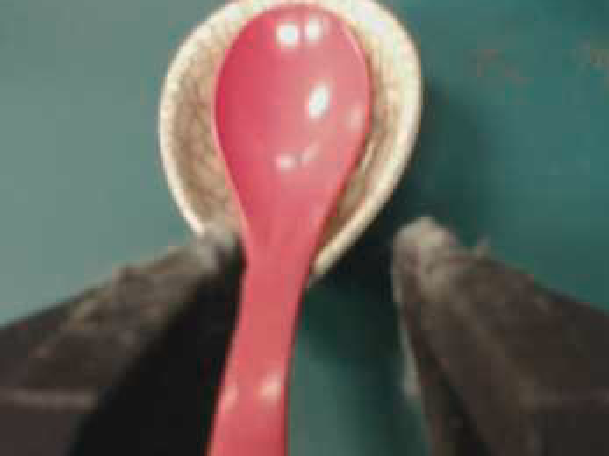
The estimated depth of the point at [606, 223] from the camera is 277 mm.
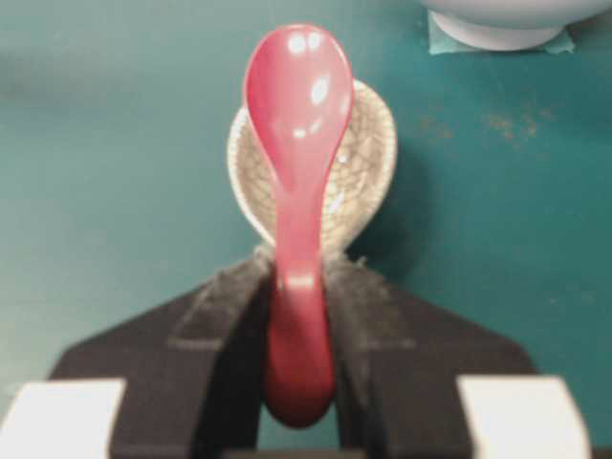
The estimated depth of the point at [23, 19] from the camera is 352 mm.
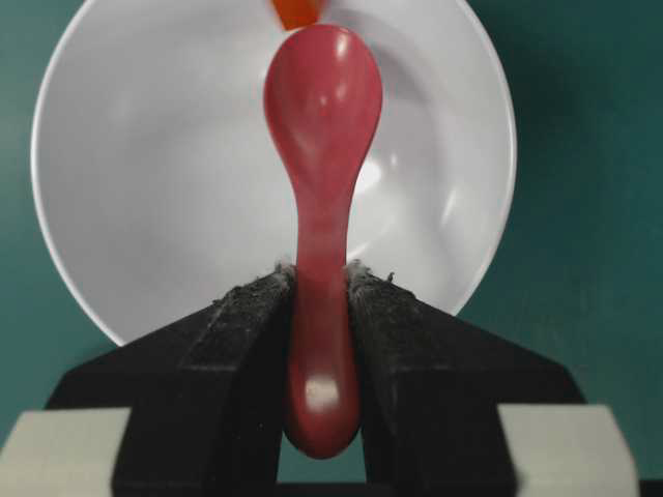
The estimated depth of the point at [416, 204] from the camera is 250 mm.
